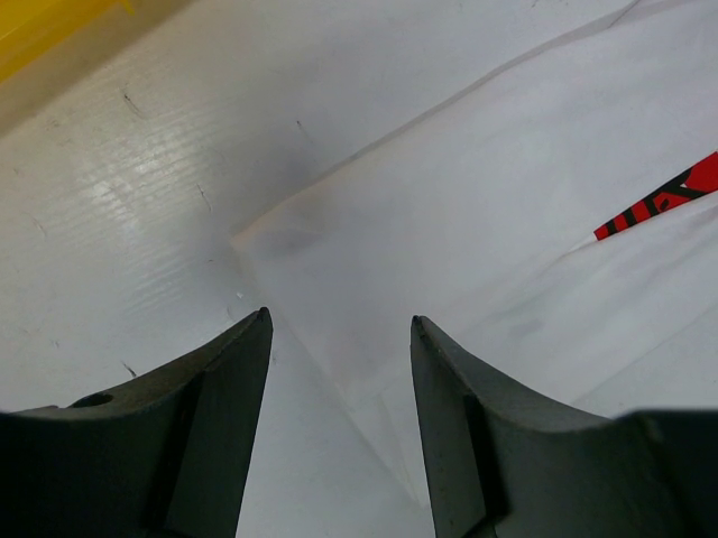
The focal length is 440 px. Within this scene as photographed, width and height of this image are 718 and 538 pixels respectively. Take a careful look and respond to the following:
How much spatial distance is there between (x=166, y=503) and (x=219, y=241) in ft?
0.61

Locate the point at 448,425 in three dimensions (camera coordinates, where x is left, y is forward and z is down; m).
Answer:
(-0.019, 0.091, 0.032)

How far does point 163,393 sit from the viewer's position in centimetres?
7.9

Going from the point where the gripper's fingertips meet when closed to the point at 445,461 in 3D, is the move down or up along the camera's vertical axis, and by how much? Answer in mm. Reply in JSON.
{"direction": "down", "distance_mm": 23}

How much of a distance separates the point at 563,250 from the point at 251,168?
0.712 ft

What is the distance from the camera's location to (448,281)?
0.29 meters

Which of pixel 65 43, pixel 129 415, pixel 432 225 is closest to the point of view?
pixel 129 415

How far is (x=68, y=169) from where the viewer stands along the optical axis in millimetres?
216

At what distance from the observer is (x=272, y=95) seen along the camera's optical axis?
9.24 inches

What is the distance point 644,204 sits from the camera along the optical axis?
1.043ft

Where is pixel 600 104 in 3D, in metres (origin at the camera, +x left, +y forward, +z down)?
(-0.163, 0.291, -0.112)

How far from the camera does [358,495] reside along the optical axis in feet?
1.01

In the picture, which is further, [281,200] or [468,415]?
[281,200]

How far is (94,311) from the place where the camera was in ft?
0.77

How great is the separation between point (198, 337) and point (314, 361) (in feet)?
0.23

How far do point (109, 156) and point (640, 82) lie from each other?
334 millimetres

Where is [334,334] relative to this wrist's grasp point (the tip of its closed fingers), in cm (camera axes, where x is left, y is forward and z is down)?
(0.8, 12.6, 2.2)

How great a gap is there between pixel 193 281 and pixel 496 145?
201 millimetres

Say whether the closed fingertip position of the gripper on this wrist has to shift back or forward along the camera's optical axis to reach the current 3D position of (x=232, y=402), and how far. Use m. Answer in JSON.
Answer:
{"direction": "back", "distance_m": 0.043}

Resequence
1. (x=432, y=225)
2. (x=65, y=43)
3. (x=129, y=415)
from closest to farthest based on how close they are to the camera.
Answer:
(x=129, y=415), (x=65, y=43), (x=432, y=225)

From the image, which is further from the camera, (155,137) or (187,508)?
(155,137)

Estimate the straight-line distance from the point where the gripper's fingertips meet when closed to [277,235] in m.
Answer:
0.12

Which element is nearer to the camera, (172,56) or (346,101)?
(172,56)

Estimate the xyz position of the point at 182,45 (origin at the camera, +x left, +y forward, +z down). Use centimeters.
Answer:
(8.8, 21.8, -11.4)

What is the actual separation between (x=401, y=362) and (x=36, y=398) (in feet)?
0.69

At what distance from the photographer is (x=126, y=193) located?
0.23 meters

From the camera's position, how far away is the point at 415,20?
24.7 cm
